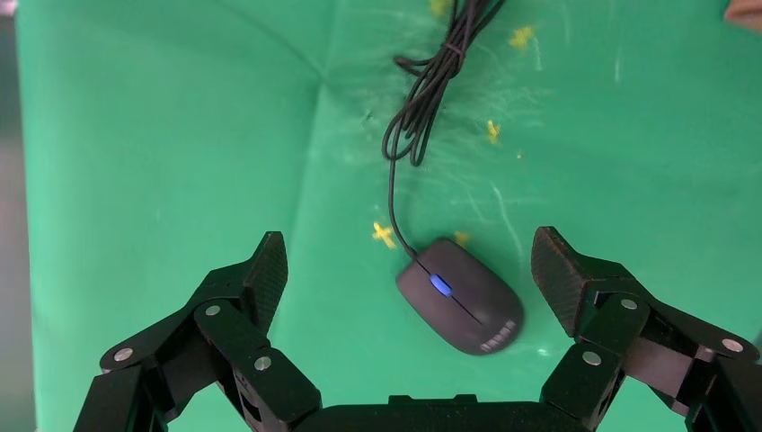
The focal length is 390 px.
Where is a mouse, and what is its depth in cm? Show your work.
Pixel: (461, 295)
Edges: (435, 330), (488, 269)
Span in pixels = sqrt((488 - 435)**2 + (330 - 269)**2) = 81 px
True span ~ 6.1 cm
Distance = focal length * true span / span in pixels = 390 * 6.1 / 81 = 29.4 cm
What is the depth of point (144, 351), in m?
0.09
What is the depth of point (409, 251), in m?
0.28
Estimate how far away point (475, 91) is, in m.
0.24
